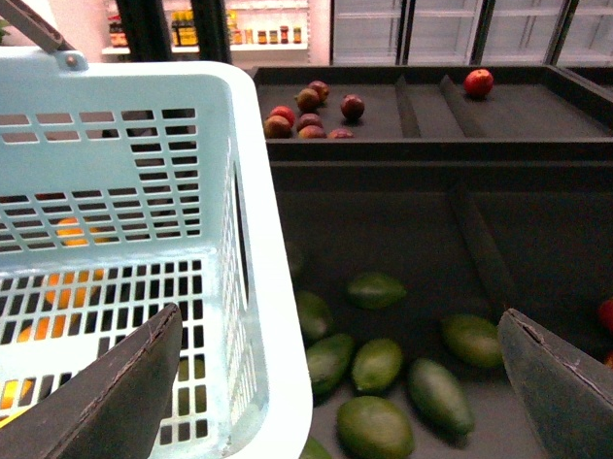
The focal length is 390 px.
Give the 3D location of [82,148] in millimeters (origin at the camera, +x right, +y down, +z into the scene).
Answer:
(-181, -65, 312)

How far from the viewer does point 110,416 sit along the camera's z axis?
7.0cm

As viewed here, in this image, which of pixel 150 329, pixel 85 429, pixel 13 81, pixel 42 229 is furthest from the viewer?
pixel 42 229

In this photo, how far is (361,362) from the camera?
0.463 metres

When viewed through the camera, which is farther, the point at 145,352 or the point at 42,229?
the point at 42,229

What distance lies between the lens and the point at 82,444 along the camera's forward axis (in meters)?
0.063

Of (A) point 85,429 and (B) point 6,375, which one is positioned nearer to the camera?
(A) point 85,429

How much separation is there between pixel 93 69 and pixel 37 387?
25.9 centimetres

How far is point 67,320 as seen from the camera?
0.355m

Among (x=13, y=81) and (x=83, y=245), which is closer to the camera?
(x=13, y=81)

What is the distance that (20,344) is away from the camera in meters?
0.339

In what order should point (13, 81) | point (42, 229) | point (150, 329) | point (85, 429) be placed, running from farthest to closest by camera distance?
point (42, 229), point (13, 81), point (150, 329), point (85, 429)

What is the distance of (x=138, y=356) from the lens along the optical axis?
78mm

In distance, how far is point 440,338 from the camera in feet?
1.793

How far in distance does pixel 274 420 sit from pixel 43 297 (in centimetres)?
33.0

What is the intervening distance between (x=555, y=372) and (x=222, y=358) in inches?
12.20

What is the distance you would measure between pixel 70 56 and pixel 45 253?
0.670 feet

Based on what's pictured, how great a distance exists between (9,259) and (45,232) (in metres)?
0.050

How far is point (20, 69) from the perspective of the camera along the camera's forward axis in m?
0.265

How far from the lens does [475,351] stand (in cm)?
49.2

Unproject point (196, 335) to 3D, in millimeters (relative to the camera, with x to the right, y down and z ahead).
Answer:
(-101, 98, 356)

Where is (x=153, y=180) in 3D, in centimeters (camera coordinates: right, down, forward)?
(-14.0, -4.5, 35.5)

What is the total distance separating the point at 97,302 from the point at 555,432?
39.0 cm
